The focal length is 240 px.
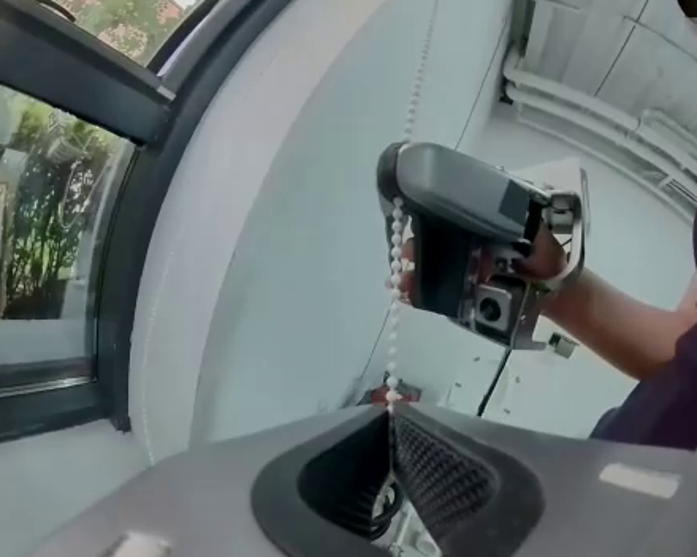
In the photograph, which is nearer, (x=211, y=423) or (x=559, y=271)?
(x=559, y=271)

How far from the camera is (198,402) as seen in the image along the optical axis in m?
0.296

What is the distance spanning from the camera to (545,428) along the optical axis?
119.7cm

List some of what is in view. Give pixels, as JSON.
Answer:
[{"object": "beads", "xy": [395, 291]}]

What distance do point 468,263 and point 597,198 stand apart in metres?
2.176

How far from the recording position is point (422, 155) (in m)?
0.090

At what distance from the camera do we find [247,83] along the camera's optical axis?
30.0 centimetres

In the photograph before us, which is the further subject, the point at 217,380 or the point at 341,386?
the point at 341,386

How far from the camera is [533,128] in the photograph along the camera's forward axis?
1.407 meters

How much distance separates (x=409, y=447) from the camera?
82 millimetres

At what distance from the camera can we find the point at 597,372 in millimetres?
1086

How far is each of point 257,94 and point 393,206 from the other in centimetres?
32.2

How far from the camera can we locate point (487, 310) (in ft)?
0.499

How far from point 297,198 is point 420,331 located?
1.297 m

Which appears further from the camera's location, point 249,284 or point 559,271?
point 249,284

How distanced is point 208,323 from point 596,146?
255.2 cm

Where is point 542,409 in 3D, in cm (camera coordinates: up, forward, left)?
(-95.0, 122.5, -135.8)

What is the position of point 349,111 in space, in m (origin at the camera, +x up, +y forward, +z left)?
(0.230, 0.296, 0.006)
